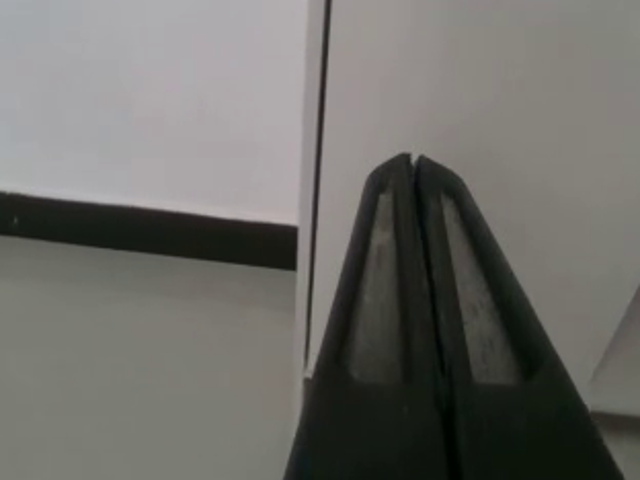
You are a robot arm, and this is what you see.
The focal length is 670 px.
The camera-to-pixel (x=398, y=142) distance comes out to 46 centimetres.
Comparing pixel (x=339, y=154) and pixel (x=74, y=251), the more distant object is pixel (x=74, y=251).
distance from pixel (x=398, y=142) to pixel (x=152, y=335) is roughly 53 centimetres
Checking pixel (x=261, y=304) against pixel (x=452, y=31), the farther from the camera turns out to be pixel (x=261, y=304).
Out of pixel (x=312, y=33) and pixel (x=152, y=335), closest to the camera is pixel (x=312, y=33).
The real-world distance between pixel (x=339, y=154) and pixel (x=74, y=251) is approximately 62 centimetres.
